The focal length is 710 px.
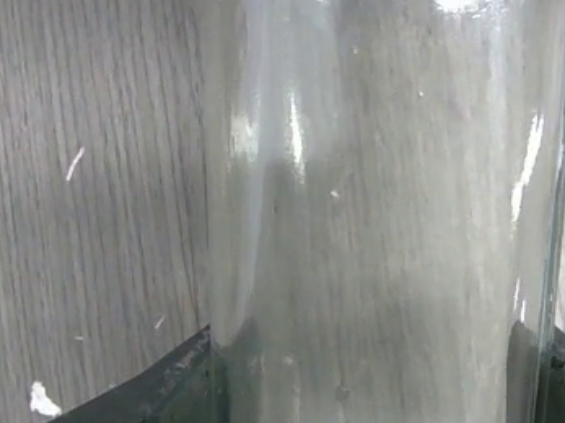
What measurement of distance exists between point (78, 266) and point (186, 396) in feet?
0.350

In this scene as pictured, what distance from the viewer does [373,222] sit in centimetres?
18.9

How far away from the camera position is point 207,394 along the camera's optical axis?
11.3 cm

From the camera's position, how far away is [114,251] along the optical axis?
0.660 feet

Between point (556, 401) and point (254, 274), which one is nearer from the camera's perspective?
point (556, 401)

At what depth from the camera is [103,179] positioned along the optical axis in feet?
0.664

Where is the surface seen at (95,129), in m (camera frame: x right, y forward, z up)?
(-0.050, 0.203, 0.022)

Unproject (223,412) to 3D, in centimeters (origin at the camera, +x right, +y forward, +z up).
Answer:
(-1.0, 12.1, -3.4)

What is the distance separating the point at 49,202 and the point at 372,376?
0.099 metres

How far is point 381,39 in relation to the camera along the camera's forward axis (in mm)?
191

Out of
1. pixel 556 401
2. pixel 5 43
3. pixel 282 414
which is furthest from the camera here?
pixel 5 43

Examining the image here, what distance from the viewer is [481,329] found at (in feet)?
0.613

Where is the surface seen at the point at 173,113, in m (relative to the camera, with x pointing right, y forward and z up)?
(-0.029, 0.203, 0.027)

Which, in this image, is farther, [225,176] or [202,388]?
[225,176]

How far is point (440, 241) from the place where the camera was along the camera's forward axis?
0.619 ft

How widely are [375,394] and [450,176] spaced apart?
0.063 metres

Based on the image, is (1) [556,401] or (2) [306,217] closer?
(1) [556,401]

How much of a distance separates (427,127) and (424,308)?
0.049 m

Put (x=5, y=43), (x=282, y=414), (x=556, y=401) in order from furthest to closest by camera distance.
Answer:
(x=5, y=43)
(x=282, y=414)
(x=556, y=401)

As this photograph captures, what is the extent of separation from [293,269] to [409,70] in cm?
6.2

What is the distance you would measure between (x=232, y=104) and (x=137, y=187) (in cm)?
3.5

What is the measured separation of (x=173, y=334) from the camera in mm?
199

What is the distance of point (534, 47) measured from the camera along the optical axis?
193 millimetres
